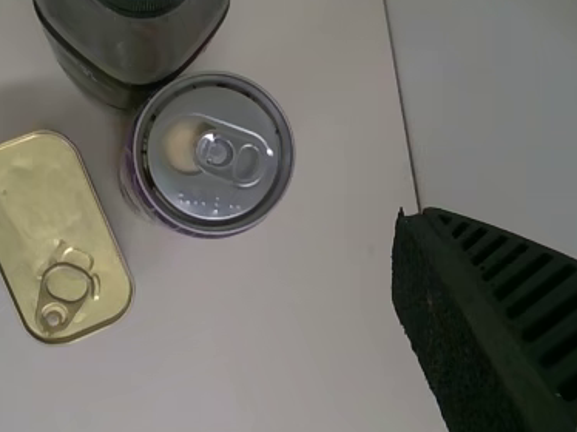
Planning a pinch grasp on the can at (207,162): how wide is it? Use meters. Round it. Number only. 0.06
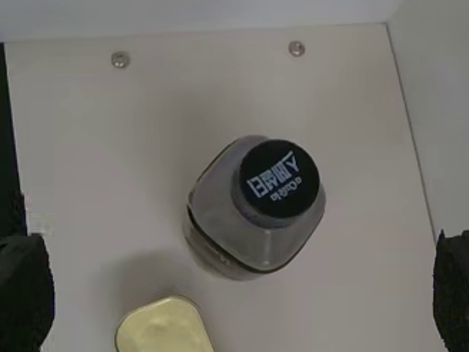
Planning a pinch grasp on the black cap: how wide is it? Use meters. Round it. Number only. 0.04
